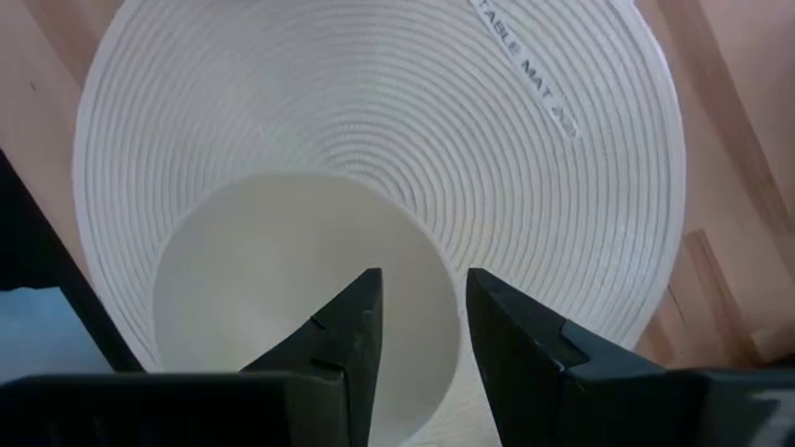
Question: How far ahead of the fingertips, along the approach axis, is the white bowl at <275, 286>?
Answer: 14.2 centimetres

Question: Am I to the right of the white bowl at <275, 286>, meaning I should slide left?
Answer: Yep

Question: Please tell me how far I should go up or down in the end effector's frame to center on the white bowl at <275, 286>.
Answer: Down 7.7 centimetres

